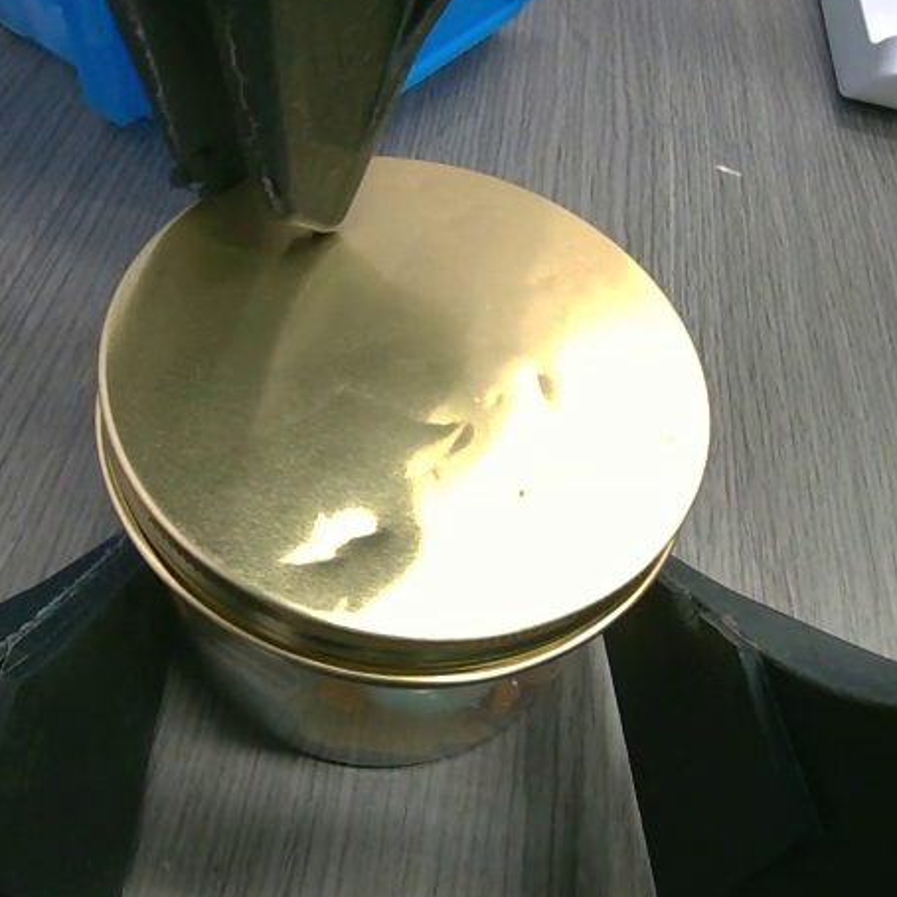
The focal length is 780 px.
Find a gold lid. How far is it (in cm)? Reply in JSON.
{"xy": [404, 435], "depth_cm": 9.6}
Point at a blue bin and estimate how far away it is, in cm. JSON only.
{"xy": [80, 20], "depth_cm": 19.3}
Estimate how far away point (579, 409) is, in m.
0.101
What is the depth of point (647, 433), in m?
0.100
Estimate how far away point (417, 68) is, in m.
0.212
